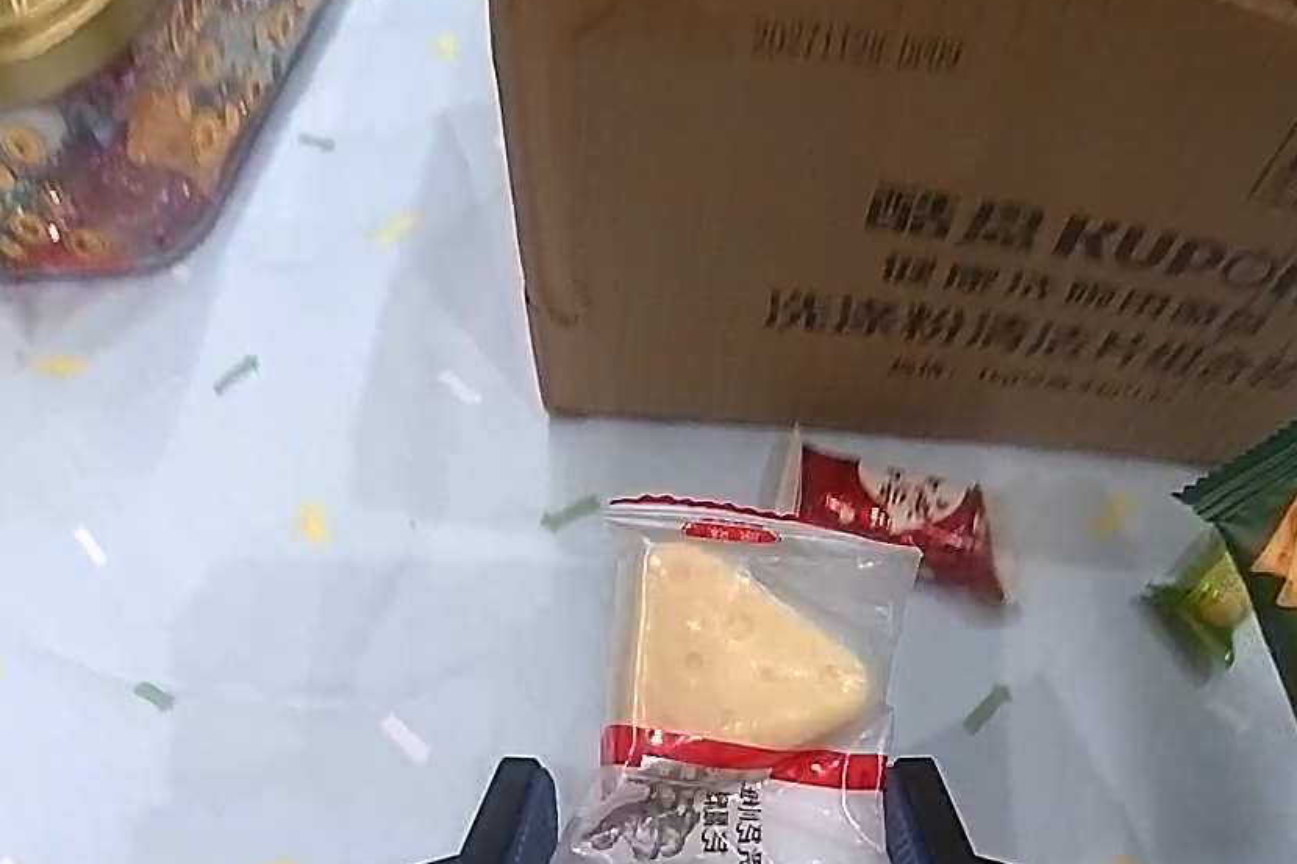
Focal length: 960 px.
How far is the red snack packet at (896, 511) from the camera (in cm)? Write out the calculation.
Physical size: about 5.3 cm
Edges: (786, 473), (994, 545)
Size in the image = sqrt((994 - 786)^2 + (545 - 473)^2) = 220 px
Distance from the camera = focal length * physical size / size in the image = 960 * 5.3 / 220 = 23.1 cm
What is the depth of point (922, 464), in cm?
24.7
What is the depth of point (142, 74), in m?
0.22
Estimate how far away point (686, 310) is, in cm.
20.1
